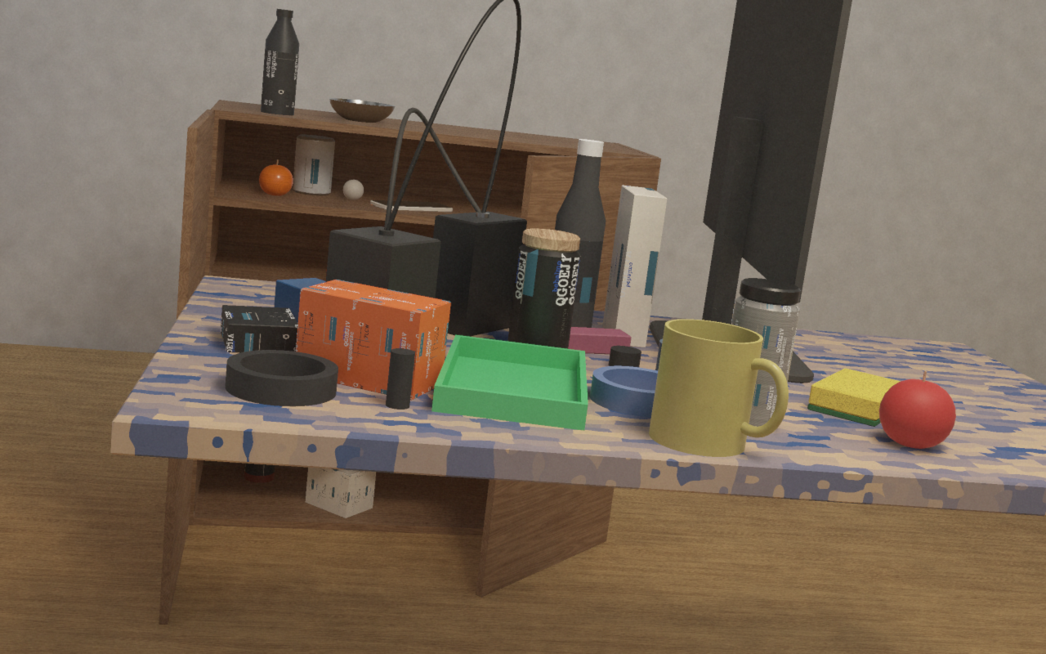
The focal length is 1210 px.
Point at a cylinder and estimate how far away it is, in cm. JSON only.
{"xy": [400, 378], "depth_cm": 107.3}
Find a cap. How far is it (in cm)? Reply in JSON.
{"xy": [624, 356], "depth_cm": 131.3}
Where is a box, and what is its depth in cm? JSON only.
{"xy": [258, 329], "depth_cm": 120.0}
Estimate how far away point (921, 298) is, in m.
3.84
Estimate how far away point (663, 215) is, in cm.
140.3
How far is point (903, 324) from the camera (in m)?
3.85
